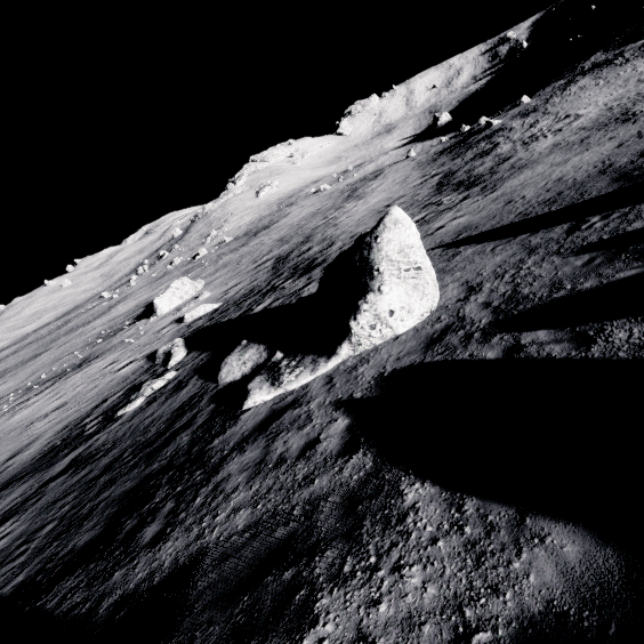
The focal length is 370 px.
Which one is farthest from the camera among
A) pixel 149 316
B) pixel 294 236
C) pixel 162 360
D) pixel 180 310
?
pixel 294 236

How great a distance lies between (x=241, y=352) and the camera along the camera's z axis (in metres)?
13.6

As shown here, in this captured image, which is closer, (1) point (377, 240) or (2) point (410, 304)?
(2) point (410, 304)

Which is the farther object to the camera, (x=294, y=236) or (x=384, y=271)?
(x=294, y=236)

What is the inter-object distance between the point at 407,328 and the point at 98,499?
30.9 ft

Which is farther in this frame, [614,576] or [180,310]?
[180,310]

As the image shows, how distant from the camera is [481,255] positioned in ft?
39.2

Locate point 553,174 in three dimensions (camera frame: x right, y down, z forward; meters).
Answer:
(10.84, -6.95, 17.73)

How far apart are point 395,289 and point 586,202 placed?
7328 millimetres

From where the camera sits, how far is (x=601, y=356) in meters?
5.49

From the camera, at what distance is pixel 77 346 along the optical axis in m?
40.1

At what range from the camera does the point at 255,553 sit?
16.9ft

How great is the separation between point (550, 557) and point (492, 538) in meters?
0.55

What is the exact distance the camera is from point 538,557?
3.49m

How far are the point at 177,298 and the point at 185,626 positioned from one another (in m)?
35.4

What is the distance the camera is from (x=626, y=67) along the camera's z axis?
1431 inches

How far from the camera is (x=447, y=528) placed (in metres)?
4.18

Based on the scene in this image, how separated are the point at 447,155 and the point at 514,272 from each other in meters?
43.1

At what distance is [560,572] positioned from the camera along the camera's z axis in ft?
10.8

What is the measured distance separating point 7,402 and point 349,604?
36696 millimetres

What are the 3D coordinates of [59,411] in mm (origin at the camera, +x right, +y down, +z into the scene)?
(-15600, 5316, 21093)

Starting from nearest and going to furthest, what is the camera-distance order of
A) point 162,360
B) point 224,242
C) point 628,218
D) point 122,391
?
point 628,218, point 122,391, point 162,360, point 224,242

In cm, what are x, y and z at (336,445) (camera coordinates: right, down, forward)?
(25, 226, 663)
